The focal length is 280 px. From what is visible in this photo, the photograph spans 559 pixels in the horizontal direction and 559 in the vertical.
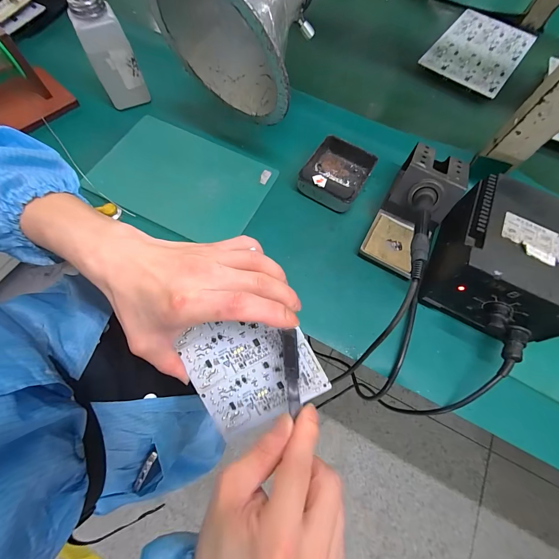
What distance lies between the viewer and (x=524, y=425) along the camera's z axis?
0.929 ft

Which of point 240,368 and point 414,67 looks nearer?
point 240,368

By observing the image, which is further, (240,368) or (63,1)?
(63,1)

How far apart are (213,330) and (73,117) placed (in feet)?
1.347

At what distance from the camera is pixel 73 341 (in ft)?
1.285

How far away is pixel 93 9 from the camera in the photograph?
31.7 cm

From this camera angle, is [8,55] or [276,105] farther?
[8,55]

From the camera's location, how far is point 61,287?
0.484 meters

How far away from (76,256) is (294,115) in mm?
356

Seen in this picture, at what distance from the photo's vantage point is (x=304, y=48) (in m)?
0.472

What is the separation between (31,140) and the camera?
26.5cm

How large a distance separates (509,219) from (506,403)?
0.188m

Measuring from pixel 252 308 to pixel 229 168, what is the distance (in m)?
0.264

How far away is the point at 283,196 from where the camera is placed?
0.377 m

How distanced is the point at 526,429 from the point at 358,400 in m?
0.730

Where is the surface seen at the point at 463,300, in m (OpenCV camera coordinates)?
(0.192, 0.022, 0.290)

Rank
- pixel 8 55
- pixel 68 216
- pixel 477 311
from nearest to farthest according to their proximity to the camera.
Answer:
pixel 68 216 < pixel 477 311 < pixel 8 55

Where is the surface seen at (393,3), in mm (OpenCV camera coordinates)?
(231, -557, 553)

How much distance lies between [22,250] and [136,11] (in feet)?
1.725

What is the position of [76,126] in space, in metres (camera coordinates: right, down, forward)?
(-0.294, -0.221, 0.400)

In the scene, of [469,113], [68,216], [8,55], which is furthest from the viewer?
[469,113]

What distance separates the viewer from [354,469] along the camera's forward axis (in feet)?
2.906

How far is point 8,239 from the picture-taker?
235 millimetres
